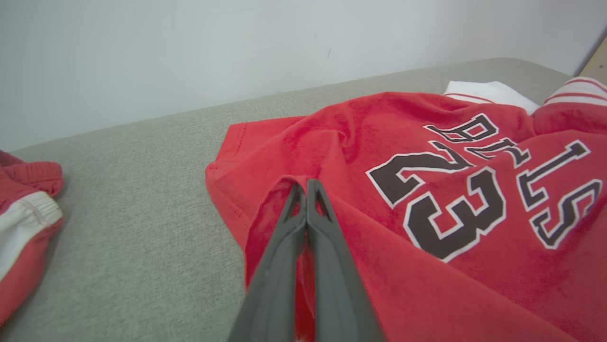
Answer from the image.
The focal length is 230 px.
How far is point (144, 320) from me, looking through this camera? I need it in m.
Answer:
~0.117 meters.
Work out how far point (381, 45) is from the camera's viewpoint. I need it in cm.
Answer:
~51.1 centimeters.
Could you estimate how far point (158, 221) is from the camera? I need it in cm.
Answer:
~16.0 centimeters.
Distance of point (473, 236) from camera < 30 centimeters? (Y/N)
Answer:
Y.
